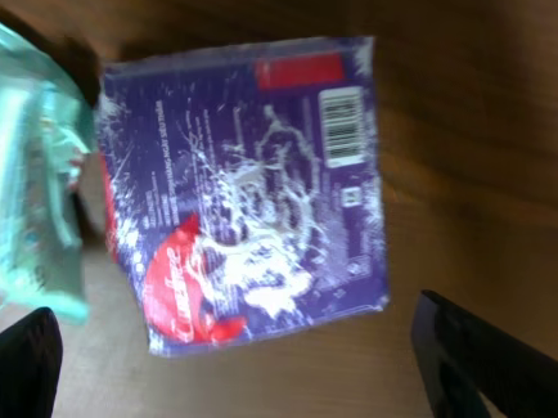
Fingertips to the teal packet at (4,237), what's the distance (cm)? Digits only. 12.4
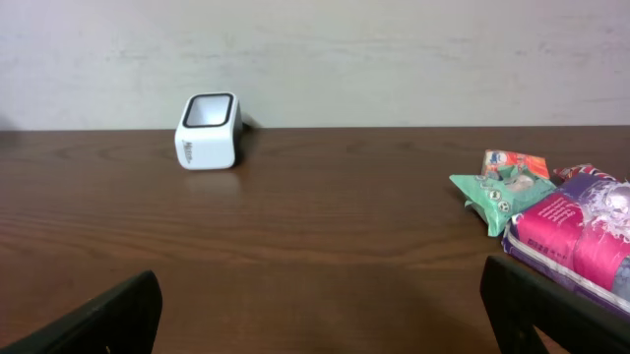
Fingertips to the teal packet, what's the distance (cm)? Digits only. 31.6
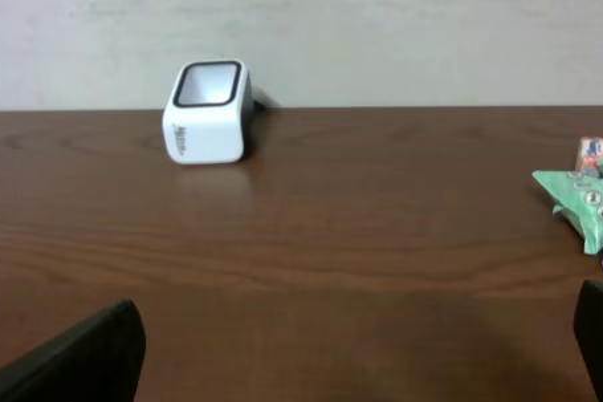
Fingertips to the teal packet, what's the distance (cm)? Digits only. 31.7
